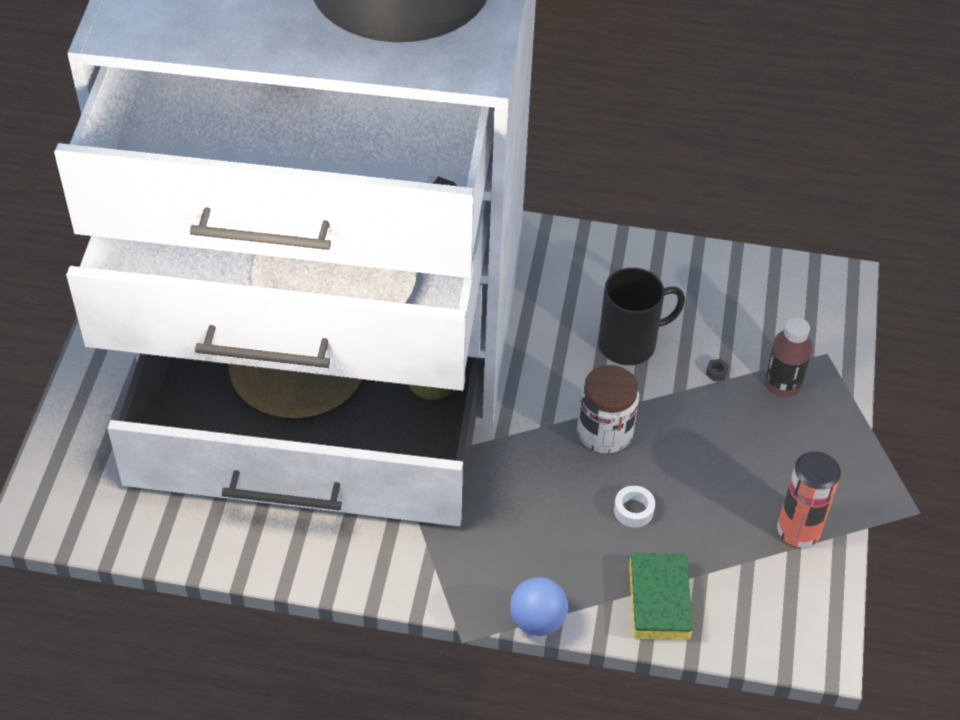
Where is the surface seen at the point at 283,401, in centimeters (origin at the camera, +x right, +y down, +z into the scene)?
(-24.8, 5.2, 211.9)

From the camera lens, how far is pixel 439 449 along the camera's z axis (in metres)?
2.086

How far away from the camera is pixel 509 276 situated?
83.51 inches

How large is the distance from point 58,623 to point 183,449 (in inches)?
45.68

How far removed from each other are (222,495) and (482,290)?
0.387 metres

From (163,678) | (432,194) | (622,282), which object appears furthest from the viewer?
(163,678)

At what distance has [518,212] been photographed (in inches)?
85.19

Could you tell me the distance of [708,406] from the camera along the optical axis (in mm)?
2157

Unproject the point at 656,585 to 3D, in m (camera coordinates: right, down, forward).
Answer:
(0.206, 0.263, 1.961)

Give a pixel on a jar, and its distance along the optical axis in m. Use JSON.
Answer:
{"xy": [608, 409], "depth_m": 2.034}

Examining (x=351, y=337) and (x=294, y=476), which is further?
(x=294, y=476)

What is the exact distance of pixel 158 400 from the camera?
2.124m

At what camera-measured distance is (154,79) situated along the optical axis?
6.208ft

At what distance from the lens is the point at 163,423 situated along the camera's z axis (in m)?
2.102

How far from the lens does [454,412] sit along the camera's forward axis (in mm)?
2122

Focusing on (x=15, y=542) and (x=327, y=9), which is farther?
(x=15, y=542)

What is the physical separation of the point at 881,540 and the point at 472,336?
1434 mm

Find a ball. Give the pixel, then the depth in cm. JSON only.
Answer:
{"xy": [539, 606], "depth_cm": 189.8}

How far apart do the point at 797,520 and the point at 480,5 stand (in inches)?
27.92
